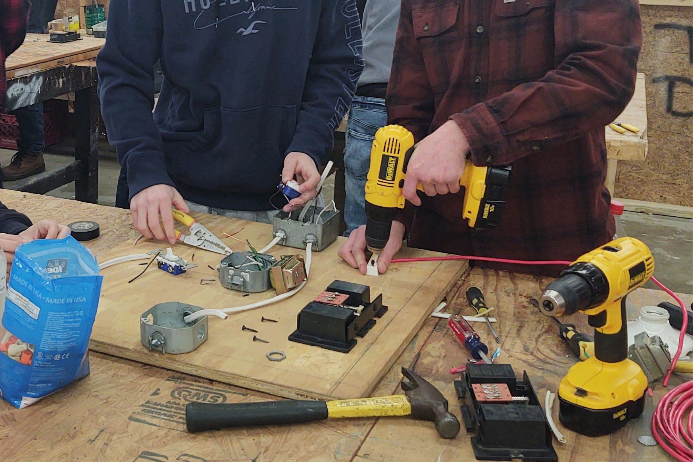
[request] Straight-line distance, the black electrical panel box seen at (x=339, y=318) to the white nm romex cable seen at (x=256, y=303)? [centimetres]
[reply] About 16.9 cm.
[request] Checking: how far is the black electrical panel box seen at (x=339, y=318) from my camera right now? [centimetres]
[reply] About 146.2 cm.
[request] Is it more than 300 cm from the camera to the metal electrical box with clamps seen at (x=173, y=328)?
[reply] No.
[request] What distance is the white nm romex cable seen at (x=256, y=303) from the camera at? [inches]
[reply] About 62.1 in.
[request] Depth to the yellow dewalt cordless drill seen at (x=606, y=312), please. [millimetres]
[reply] About 1332 mm.
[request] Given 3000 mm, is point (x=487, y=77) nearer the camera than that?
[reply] Yes.
